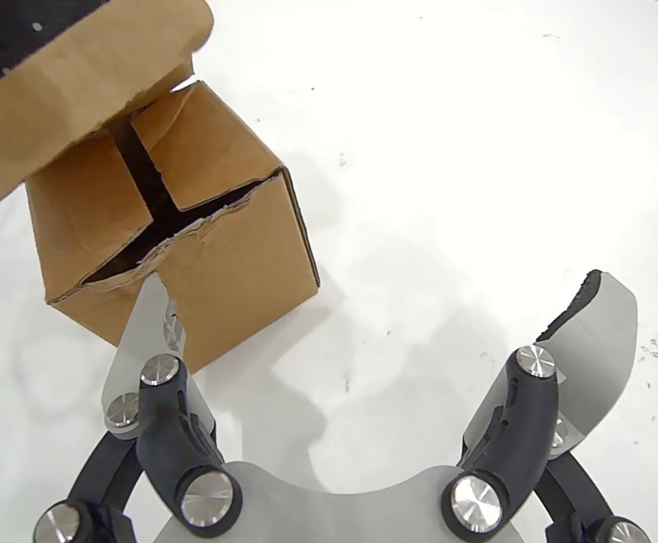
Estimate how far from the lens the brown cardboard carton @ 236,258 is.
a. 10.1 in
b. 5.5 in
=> b.
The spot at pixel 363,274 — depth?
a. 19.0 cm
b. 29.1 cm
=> a.
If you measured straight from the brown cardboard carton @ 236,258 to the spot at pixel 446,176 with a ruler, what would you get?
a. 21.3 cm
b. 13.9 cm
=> b.
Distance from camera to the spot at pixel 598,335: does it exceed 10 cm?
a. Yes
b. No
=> b.
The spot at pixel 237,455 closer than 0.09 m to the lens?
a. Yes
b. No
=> b.
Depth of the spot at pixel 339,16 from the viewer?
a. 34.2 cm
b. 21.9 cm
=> a.
